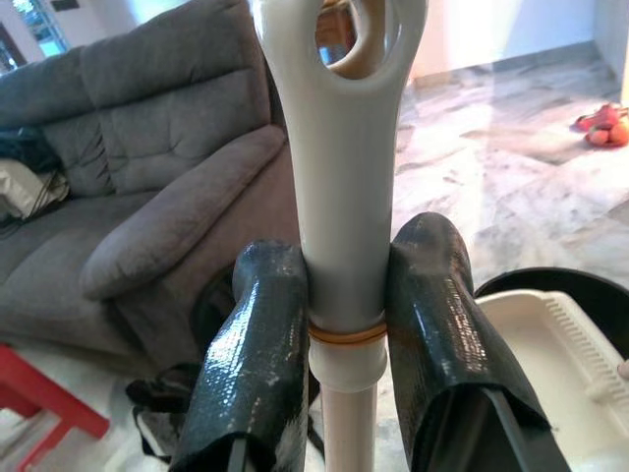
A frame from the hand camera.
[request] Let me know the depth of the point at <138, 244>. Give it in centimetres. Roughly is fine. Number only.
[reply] 84
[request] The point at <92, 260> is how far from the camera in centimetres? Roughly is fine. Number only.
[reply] 87
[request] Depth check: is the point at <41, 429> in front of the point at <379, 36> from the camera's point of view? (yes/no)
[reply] No
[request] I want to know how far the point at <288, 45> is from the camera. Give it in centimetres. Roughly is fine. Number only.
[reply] 6
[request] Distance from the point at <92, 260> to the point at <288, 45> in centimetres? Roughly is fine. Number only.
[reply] 94
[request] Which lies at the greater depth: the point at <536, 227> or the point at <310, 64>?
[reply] point at <536, 227>
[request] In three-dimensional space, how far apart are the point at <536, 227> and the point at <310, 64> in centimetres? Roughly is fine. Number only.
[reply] 145
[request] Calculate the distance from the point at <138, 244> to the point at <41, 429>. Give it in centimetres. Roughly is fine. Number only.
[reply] 76
